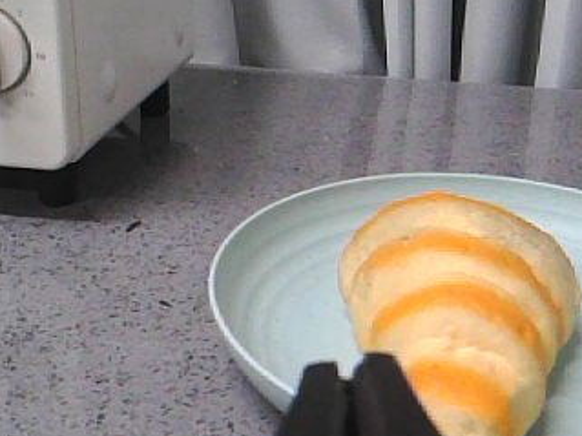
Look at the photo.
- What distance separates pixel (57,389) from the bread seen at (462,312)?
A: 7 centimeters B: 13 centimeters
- B
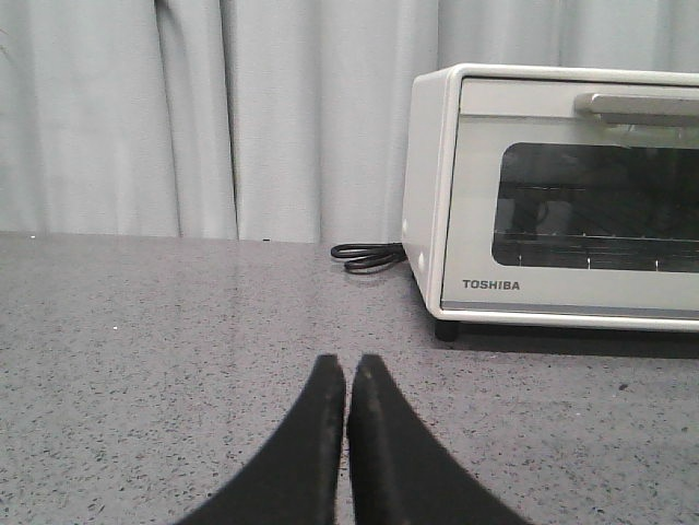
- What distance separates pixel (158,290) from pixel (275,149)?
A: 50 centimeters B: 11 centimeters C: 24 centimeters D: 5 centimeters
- C
